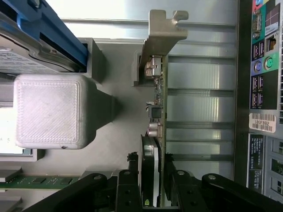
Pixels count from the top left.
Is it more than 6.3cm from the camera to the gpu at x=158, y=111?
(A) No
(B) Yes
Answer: B
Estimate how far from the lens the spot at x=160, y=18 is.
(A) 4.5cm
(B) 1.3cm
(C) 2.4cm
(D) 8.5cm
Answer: D
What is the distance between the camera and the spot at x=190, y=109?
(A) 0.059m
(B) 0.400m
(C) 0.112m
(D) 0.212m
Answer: D
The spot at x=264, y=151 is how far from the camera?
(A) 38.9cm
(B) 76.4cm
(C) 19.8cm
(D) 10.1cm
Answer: C
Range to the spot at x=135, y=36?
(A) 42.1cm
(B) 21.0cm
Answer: B
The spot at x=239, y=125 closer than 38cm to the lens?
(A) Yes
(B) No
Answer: A
